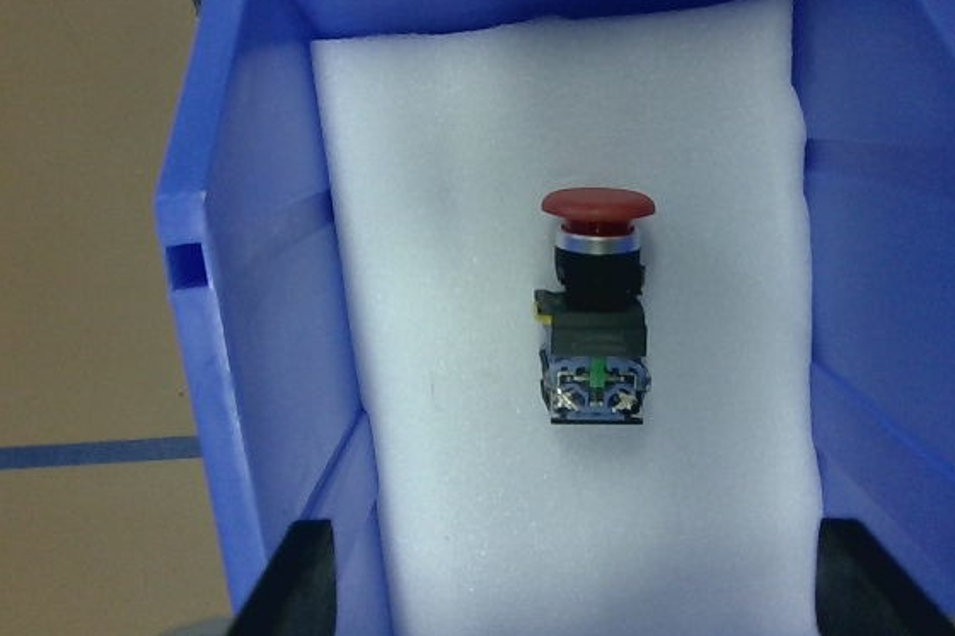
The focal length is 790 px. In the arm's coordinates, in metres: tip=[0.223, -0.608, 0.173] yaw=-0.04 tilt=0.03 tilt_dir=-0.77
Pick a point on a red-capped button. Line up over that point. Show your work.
Red-capped button: at (594, 212)
Where the gripper would land: (553, 377)
Gap right in the image ≈ 0.014 m
Gap up in the image ≈ 0.057 m
Image right, in the arm's axes = (cos(yaw), sin(yaw)) = (cos(-0.04), sin(-0.04)) = (0.999, -0.040)
Image up, in the arm's axes = (-sin(yaw), cos(yaw)) = (0.040, 0.999)
Move = gap right * image right + gap up * image up = 0.014 * (0.999, -0.040) + 0.057 * (0.040, 0.999) = (0.016, 0.056) m
New position = tip + move = (0.223, -0.608) + (0.016, 0.056) = (0.239, -0.552) m
Distance to move = sqrt(0.016^2 + 0.056^2) = 0.058 m
Lined up before moving (within 0.02 m)? 0.058 >= 0.02, so no
